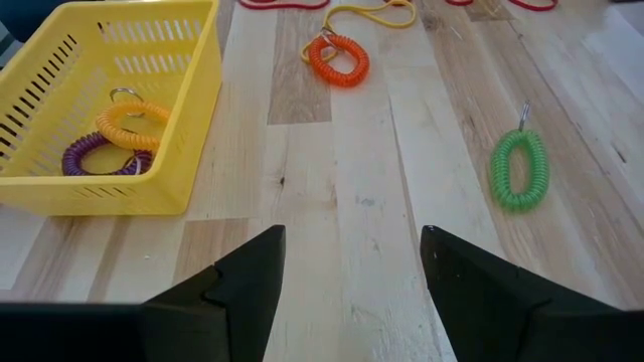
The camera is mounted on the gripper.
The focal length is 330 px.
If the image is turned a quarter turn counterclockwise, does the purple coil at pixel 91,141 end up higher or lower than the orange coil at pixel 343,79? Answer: lower
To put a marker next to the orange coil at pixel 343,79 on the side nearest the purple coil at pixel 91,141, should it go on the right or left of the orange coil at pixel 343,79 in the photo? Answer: left
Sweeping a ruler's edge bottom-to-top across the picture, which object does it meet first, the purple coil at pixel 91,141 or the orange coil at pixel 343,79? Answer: the purple coil
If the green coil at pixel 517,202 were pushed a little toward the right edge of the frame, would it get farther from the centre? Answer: yes
